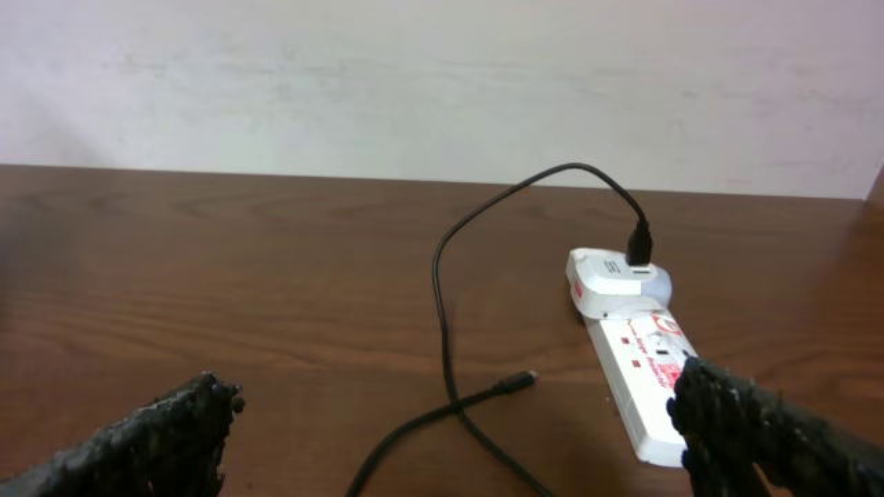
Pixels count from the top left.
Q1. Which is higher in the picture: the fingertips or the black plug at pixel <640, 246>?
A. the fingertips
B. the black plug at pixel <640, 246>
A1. B

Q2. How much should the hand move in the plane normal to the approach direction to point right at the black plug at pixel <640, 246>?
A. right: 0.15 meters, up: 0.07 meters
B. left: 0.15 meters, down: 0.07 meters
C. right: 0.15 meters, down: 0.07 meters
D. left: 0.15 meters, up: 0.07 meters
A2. C

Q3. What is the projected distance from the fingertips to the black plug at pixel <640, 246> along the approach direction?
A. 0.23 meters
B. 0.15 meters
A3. A

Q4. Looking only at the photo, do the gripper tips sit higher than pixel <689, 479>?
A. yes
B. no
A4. A

